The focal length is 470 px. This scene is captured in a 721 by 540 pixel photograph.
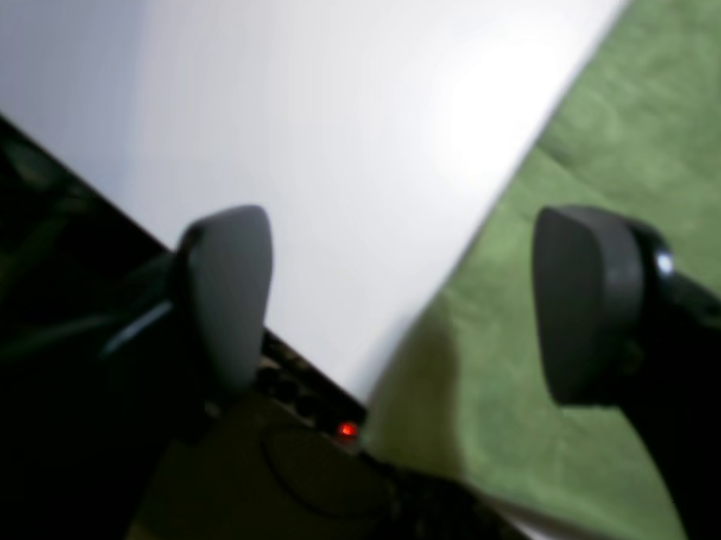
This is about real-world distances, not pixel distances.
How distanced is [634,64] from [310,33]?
124mm

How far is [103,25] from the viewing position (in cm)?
16.5

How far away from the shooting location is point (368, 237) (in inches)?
6.36

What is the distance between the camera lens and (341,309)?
6.25 inches

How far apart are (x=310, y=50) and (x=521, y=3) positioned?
0.271 feet

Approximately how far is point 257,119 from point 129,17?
0.179 feet

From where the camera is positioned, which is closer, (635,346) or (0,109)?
(635,346)

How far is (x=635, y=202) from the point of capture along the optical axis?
6.51 inches

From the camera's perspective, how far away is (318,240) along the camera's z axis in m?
0.16

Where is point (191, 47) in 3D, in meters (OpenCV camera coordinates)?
(-0.057, -0.076, 0.165)

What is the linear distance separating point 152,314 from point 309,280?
0.09 m

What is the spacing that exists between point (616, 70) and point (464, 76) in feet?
0.20

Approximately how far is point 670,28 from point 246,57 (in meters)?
0.16

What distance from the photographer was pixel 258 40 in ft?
0.55

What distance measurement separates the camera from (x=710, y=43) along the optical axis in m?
0.17

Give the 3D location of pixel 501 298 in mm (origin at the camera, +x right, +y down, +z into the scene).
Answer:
(50, 10, 161)

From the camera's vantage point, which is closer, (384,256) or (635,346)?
(635,346)

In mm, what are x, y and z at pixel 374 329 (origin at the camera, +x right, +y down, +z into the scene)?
(5, 20, 159)

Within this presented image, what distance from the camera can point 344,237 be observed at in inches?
6.35

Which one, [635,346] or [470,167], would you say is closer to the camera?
[635,346]

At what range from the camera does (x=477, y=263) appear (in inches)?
6.37
